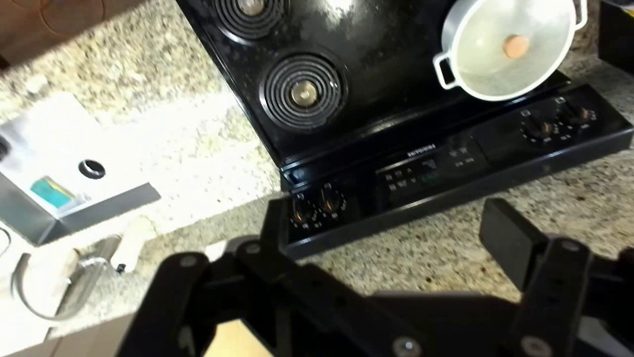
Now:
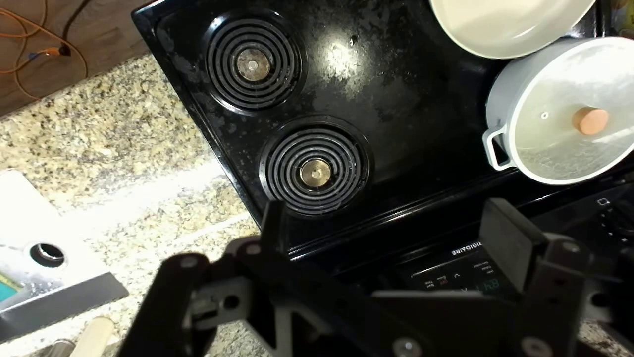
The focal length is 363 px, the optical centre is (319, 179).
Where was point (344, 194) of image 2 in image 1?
[329, 112]
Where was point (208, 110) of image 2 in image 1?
[217, 40]
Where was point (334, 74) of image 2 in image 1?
[316, 8]
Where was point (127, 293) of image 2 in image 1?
[160, 197]
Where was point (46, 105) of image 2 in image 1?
[88, 37]
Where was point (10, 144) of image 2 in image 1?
[62, 70]
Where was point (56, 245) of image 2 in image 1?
[98, 161]
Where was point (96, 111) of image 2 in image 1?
[127, 42]
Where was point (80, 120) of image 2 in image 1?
[116, 49]
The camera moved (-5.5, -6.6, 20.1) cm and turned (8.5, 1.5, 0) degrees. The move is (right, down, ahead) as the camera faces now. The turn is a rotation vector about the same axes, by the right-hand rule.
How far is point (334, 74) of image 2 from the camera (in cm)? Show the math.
Match in image 1: (316, 8)
Lens distortion: small
Corrected for the turn = (316, 8) rotated by (-8.5, -1.5, 0) degrees = (307, 70)
Parallax in x = 307 - 334 = -27 px
Pixels from centre = 307 - 319 = -12 px
Depth = (focal length × move right - pixels from centre × move ahead) / parallax = (363 × (-5.5) - (-12) × 20.1) / (-27) = (-1996.5 - (-241.2)) / (-27) = -1755.3 / (-27) = 65.0 cm
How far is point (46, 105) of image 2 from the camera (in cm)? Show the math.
Match in image 1: (88, 37)
Lens distortion: small
Corrected for the turn = (88, 37) rotated by (-8.5, -1.5, 0) degrees = (85, 94)
Parallax in x = 85 - 46 = 39 px
Pixels from centre = 85 - 319 = -234 px
Depth = (focal length × move right - pixels from centre × move ahead) / parallax = (363 × (-5.5) - (-234) × 20.1) / 39 = (-1996.5 - (-4703.4)) / 39 = 2706.9 / 39 = 69.4 cm
